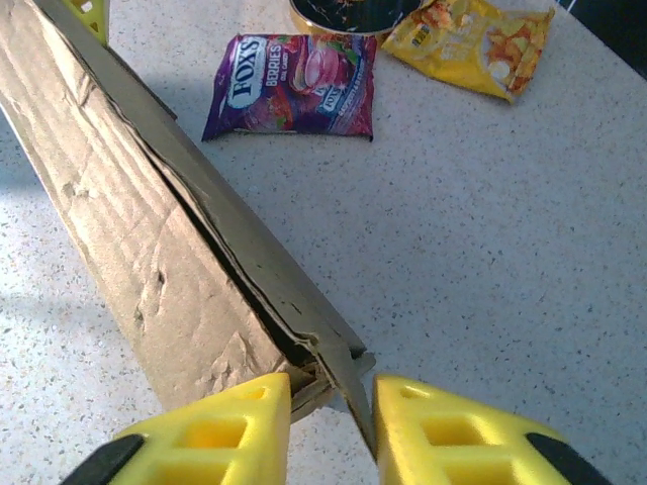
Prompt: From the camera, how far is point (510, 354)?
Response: 29.1 cm from the camera.

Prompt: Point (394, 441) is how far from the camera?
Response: I'd say 6.5 cm.

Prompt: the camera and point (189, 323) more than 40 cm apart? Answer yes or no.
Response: no

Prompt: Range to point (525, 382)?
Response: Maybe 28.2 cm.

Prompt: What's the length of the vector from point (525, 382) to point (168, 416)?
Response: About 28.1 cm, straight-line.

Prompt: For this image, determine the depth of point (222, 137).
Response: Depth: 38.2 cm.

